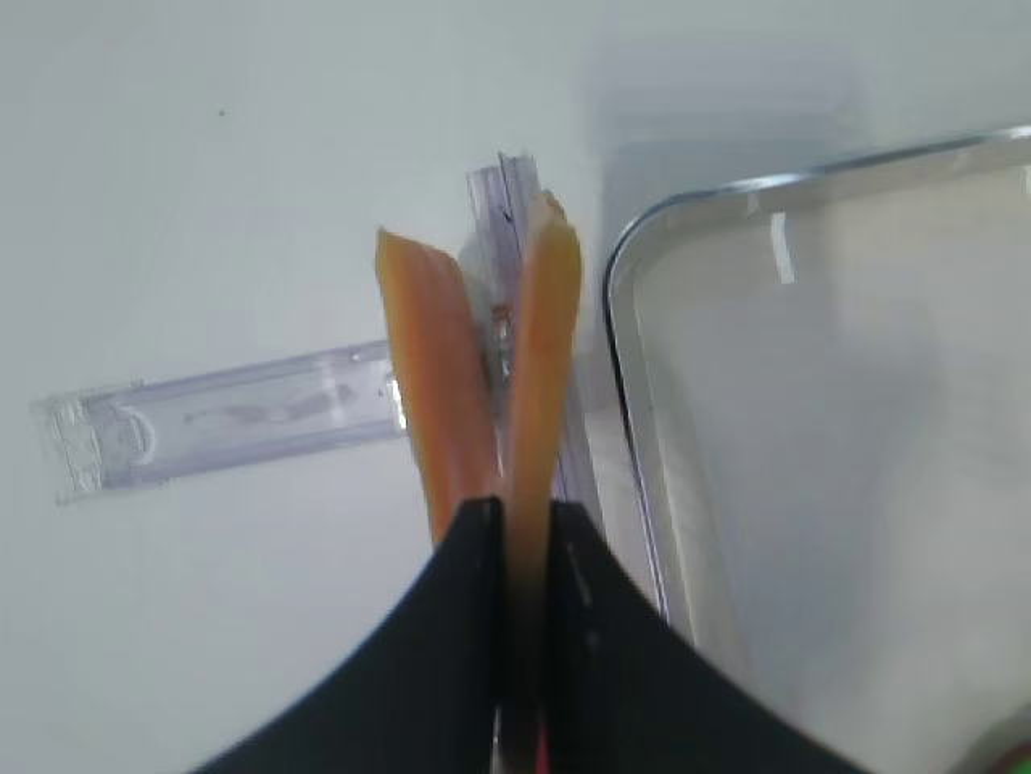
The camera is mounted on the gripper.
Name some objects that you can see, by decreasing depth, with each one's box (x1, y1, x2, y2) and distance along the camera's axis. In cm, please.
clear plastic strip: [34, 342, 404, 501]; 28.2 cm
clear plastic tray: [606, 129, 1031, 774]; 25.9 cm
clear plastic strip: [469, 155, 601, 526]; 25.7 cm

